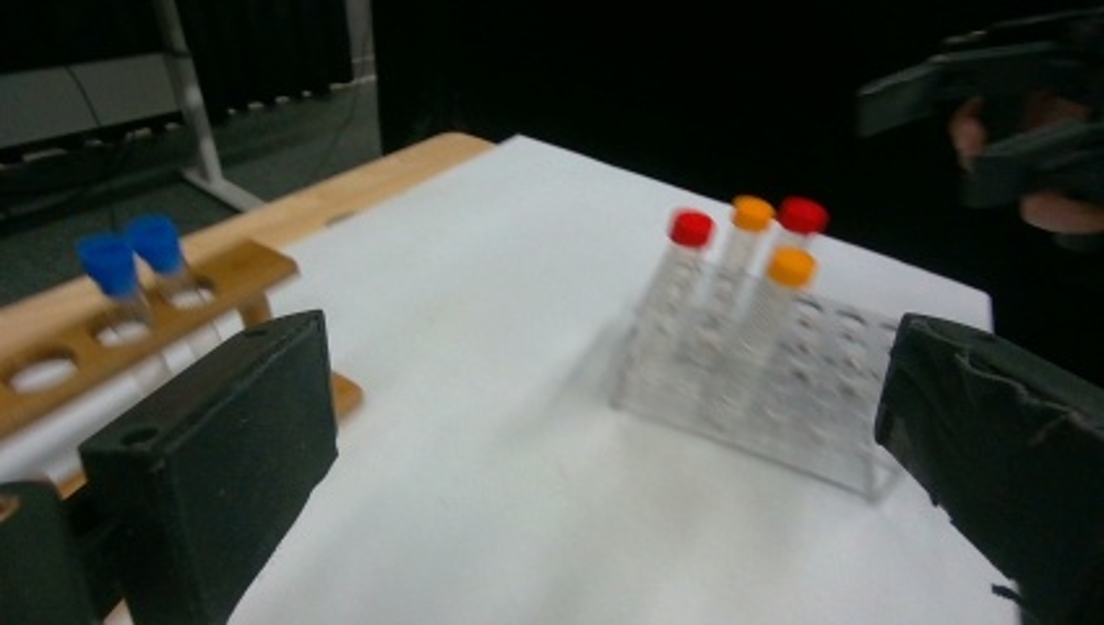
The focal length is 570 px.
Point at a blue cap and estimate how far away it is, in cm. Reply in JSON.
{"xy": [105, 253], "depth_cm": 20.7}
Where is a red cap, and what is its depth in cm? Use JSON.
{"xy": [803, 214], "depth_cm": 29.1}
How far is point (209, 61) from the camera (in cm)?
195.4
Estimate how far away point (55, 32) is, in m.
1.540
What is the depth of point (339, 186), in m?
0.567
